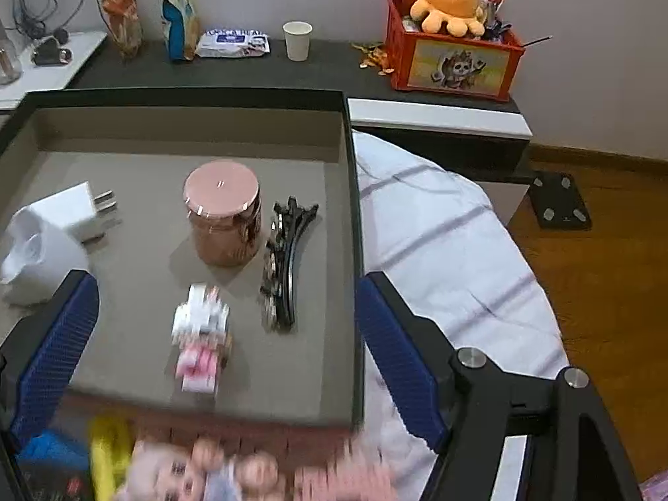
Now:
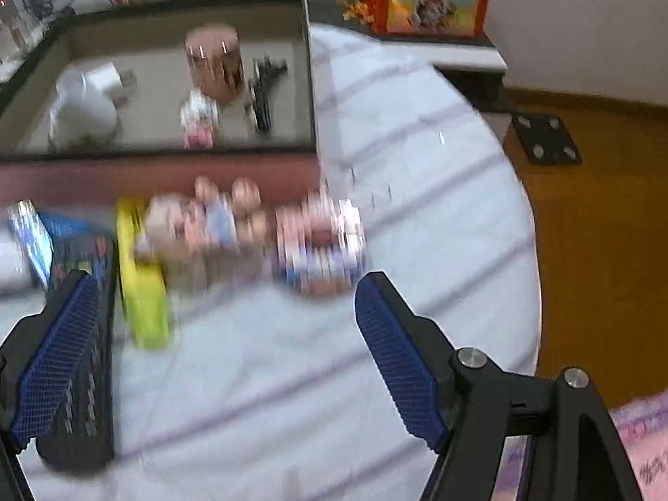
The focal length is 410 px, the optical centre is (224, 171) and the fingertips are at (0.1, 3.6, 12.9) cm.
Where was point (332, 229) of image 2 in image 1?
out of view
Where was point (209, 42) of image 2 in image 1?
[216, 194]
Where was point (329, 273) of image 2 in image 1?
out of view
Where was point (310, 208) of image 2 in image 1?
[337, 475]
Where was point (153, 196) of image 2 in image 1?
[138, 437]
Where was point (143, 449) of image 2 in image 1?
out of view
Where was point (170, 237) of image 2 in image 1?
out of view
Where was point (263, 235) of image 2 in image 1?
out of view
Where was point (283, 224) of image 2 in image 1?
[303, 492]
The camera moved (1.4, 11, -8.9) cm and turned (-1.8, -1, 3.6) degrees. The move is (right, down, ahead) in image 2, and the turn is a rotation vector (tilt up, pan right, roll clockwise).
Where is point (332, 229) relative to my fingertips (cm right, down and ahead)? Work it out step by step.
Match in image 1: out of view, so can't triangulate
Depth ≈ 22.9 cm
Right of the camera ≈ 6.2 cm
Down from the camera ≈ 3.4 cm
Offset = (right, down, depth) − fingertips = (6.2, 3.4, 22.9) − (0.1, 3.6, 12.9) = (6.1, -0.2, 10.0) cm
Would closing now pinch that exact spot? no
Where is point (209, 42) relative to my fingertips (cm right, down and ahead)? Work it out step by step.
Match in image 1: (216, 194)
Lens distortion: small
Without the rotation = (216, 194) rotated by (1.8, 1, -3.6) degrees = (224, 181)
Disparity in y = 181 − 42 = 139 px
Pixels from centre = 181 − 171 = 10 px
Depth = (focal length × move down − pixels from centre × move ahead) / disparity = (410 × 11 − 10 × (-8.9)) / 139 = (4510 − (-89)) / 139 = 4599 / 139 = 33.1 cm
Right of the camera ≈ -1.3 cm
Down from the camera ≈ -10.8 cm
Offset = (right, down, depth) − fingertips = (-1.3, -10.8, 33.1) − (0.1, 3.6, 12.9) = (-1.4, -14.4, 20.2) cm
Would closing now pinch that exact spot? no
